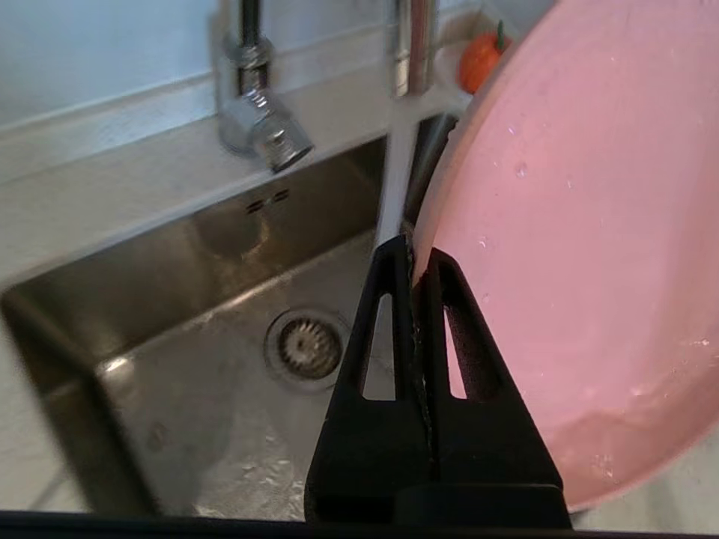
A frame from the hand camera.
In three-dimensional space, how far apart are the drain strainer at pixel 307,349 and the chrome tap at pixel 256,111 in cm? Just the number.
34.2
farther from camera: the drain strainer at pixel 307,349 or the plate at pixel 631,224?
drain strainer
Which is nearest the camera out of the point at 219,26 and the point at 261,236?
point at 219,26
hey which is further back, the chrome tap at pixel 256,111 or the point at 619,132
chrome tap at pixel 256,111
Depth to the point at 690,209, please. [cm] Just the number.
18.6
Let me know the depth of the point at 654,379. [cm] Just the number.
20.2
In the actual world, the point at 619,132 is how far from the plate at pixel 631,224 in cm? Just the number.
3.7
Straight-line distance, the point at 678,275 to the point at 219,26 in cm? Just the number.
42.2
